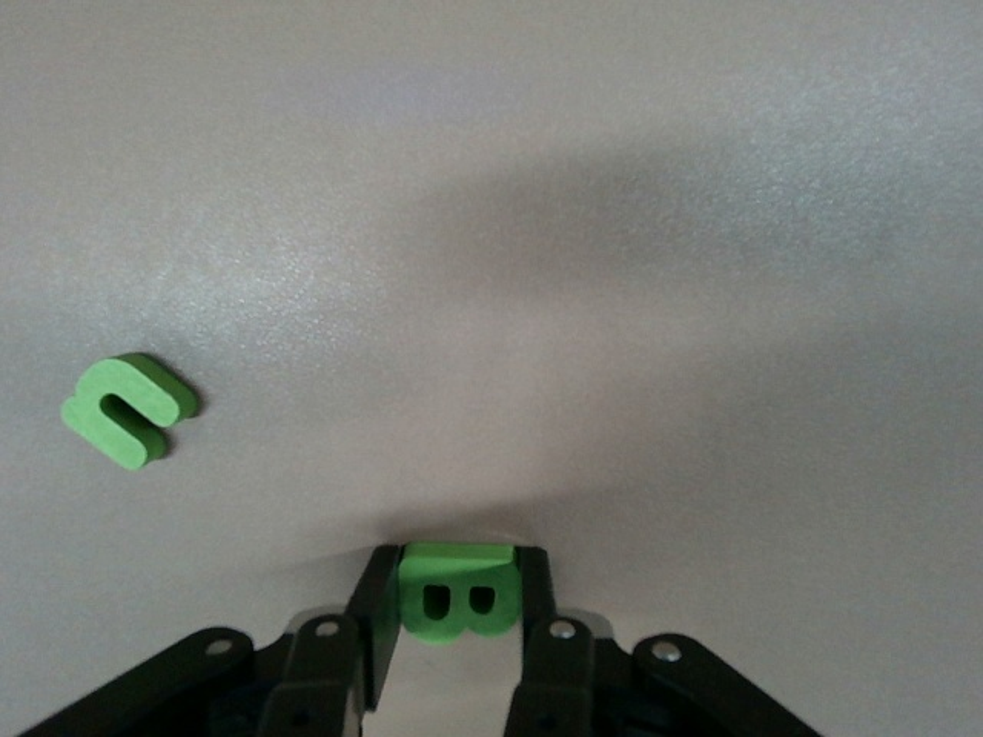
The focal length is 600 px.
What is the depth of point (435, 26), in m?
0.132
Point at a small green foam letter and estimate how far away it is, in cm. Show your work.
Position in the image: (128, 398)
Endpoints: (98, 447), (159, 366)
Apparent size = sqrt((159 - 98)^2 + (447 - 366)^2) = 101 px
True size: about 2.5 cm
Distance = focal length * true size / apparent size = 600 * 2.5 / 101 = 14.9 cm
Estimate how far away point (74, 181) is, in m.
0.139
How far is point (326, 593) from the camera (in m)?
0.158
